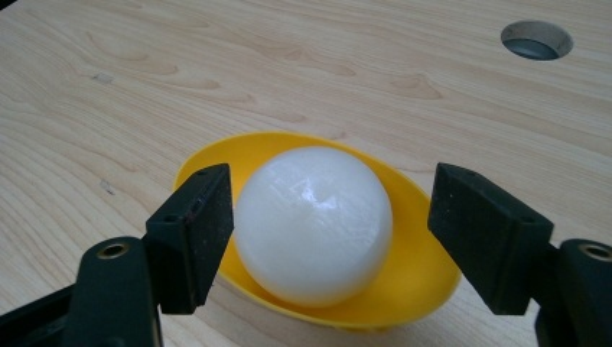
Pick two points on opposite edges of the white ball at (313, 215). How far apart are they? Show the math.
Actual size: about 6.4 cm
Edge pixels: (313, 148), (313, 304)
Size in the image = 304 - 148 = 156 px
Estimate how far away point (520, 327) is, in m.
0.15
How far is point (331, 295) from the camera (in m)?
0.12
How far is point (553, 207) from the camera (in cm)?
17.7
